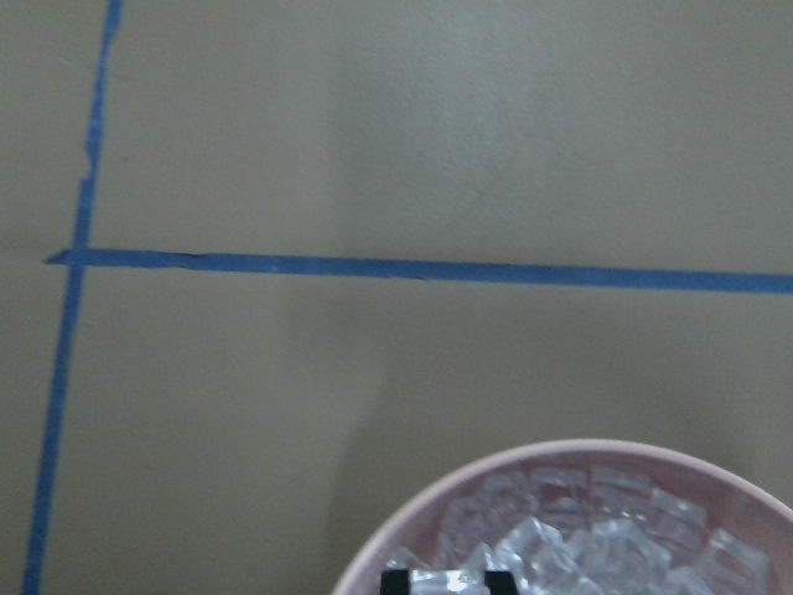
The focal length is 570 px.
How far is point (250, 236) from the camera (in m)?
0.32
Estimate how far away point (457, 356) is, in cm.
29.9
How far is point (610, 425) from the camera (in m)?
0.29
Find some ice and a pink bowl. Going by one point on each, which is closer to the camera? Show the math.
Ice: at (678, 520), depth ≈ 22.5 cm
Pink bowl: at (752, 515), depth ≈ 20.0 cm
Comparison: 20.0 < 22.5
Closer: pink bowl
